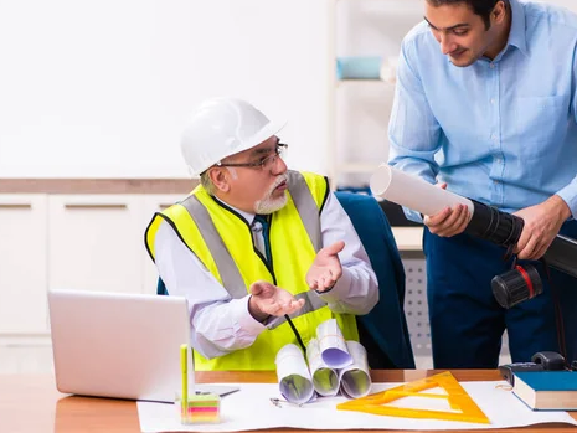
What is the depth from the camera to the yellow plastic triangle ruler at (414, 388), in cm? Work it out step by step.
Opposite edges: (337, 407), (489, 418)
True span across the view ≈ 29.6 cm
Span in the image = √((489 - 337)² + (418 - 407)²) = 152 px
Focal length ≈ 1710 px
Distance = focal length × true span / span in the image = 1710 × 29.6 / 152 = 333.0 cm
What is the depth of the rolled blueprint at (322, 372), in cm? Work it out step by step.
Opposite edges: (315, 338), (329, 396)
True span across the view ≈ 11.7 cm
Span in the image = √((329 - 315)² + (396 - 338)²) = 60 px
Distance = focal length × true span / span in the image = 1710 × 11.7 / 60 = 333.4 cm
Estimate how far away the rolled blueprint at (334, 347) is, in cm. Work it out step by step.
Opposite edges: (322, 322), (341, 369)
True span across the view ≈ 10.1 cm
Span in the image = √((341 - 322)² + (369 - 322)²) = 51 px
Distance = focal length × true span / span in the image = 1710 × 10.1 / 51 = 338.6 cm
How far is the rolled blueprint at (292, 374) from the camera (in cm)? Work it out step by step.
Opposite edges: (286, 344), (301, 404)
True span across the view ≈ 12.0 cm
Span in the image = √((301 - 286)² + (404 - 344)²) = 62 px
Distance = focal length × true span / span in the image = 1710 × 12.0 / 62 = 331.0 cm
